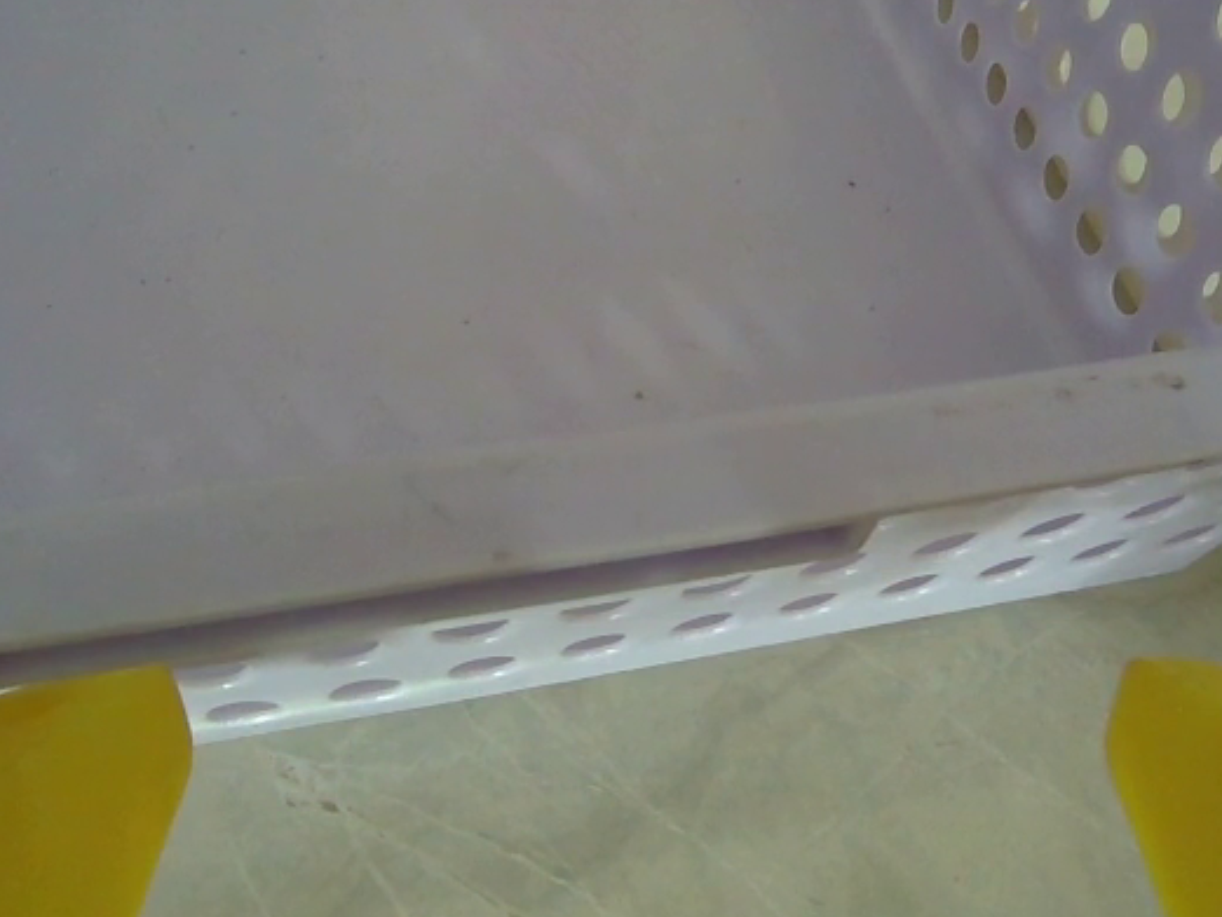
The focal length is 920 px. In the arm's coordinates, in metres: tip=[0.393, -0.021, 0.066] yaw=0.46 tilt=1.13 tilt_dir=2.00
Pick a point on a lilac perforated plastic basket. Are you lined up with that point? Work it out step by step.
Lilac perforated plastic basket: at (608, 479)
Where the gripper would land, going straight down: (624, 821)
Gap right in the picture ≈ -0.005 m
Gap up in the picture ≈ 0.010 m
Picture right, in the arm's axes = (cos(yaw), sin(yaw)) = (cos(0.46), sin(0.46)) = (0.896, 0.444)
Picture up, in the arm's axes = (-sin(yaw), cos(yaw)) = (-0.444, 0.896)
Move = gap right × picture right + gap up × picture up = -0.005 × (0.896, 0.444) + 0.010 × (-0.444, 0.896) = (-0.009, 0.007) m
Target = tip + move = (0.393, -0.021) + (-0.009, 0.007) = (0.384, -0.014) m
Distance to move = √((-0.009)² + 0.007²) = 0.011 m
Lined up (within 0.02 m)? 0.011 < 0.02, so yes
